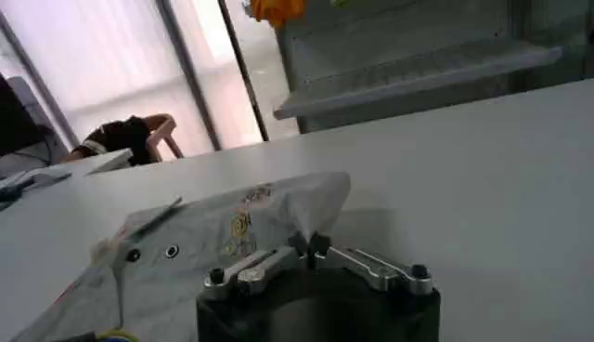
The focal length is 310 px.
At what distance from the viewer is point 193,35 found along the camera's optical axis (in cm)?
148.3

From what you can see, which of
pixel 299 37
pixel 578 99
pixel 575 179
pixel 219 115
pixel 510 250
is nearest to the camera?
pixel 510 250

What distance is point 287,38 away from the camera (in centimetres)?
134.4

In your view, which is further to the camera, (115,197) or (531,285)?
(115,197)

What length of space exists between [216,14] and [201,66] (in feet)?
0.822

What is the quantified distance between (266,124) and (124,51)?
0.867 m

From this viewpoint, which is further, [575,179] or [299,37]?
[299,37]

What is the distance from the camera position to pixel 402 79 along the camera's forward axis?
1.017 meters

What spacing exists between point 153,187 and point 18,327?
32.1 centimetres

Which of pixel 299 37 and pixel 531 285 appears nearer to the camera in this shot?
pixel 531 285

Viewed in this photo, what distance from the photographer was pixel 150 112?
5.484ft

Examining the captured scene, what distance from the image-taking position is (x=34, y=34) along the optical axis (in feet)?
5.333

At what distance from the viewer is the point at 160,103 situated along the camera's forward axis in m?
1.662

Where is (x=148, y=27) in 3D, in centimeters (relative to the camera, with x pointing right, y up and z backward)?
(-79.1, 77.3, -157.8)

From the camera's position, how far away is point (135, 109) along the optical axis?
5.485 ft

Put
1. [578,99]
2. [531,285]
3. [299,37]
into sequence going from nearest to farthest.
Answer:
[531,285] < [578,99] < [299,37]

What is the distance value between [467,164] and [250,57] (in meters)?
1.271

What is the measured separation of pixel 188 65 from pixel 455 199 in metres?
1.495

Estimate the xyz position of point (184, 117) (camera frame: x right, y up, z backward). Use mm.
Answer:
(-632, 322, -1665)

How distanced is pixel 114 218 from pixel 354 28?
116.4cm

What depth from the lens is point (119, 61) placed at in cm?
162.6

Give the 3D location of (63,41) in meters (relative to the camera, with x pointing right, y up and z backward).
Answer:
(-1.268, 0.723, -1.626)

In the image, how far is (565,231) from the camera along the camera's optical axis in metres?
0.264
